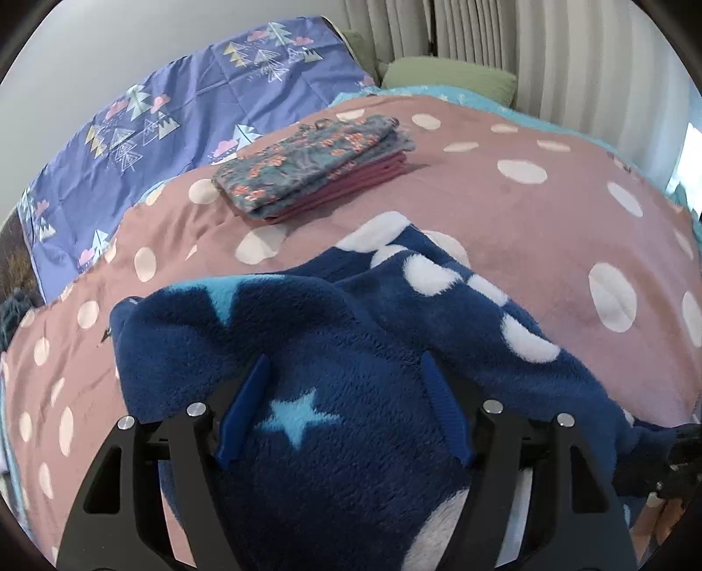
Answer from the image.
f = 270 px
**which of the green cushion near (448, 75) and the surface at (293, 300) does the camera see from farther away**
green cushion near (448, 75)

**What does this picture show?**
Your two black grippers are at a dark blue fleece item with stars and white spots, on a bed with a pink spotted cover, a folded floral cloth and a purple tree-print fabric behind.

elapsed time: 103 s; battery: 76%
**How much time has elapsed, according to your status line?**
103 seconds

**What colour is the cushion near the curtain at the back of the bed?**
The cushion is green.

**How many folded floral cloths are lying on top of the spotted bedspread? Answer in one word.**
One

